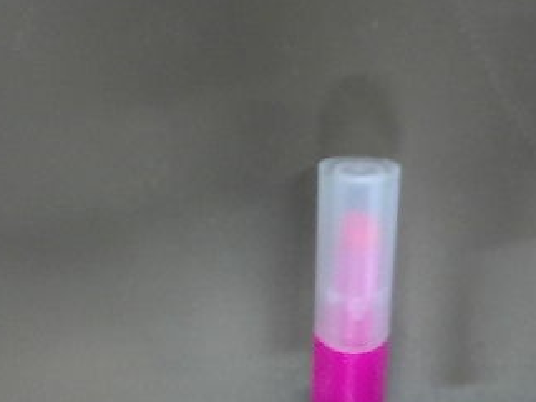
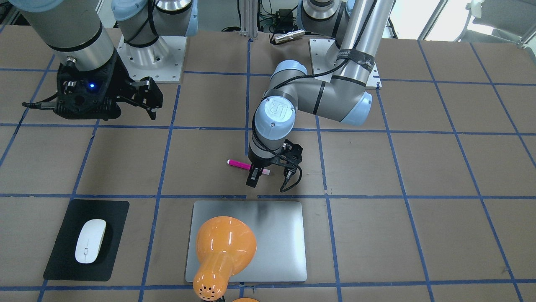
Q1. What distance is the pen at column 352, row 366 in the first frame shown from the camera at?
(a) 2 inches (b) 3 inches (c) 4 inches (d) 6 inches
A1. (d)

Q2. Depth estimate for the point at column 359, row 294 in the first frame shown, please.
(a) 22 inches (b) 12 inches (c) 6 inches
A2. (c)

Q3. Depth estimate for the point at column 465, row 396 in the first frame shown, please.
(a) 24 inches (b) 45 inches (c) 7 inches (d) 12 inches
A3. (c)

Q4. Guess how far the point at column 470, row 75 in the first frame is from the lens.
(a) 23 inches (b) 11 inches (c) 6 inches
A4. (c)

